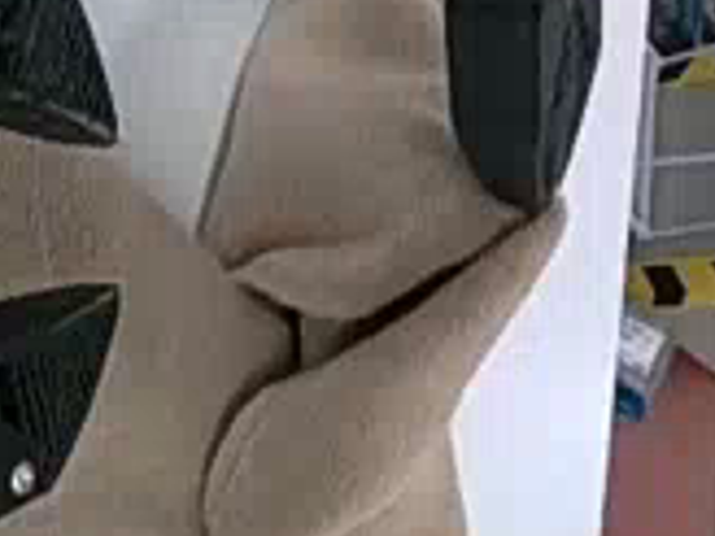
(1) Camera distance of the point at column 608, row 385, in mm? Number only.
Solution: 593
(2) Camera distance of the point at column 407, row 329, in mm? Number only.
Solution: 278
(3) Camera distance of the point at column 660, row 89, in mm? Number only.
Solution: 2559
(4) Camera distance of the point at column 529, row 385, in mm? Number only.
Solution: 525
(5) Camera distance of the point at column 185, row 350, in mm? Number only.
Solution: 290
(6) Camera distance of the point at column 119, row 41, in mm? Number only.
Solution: 327
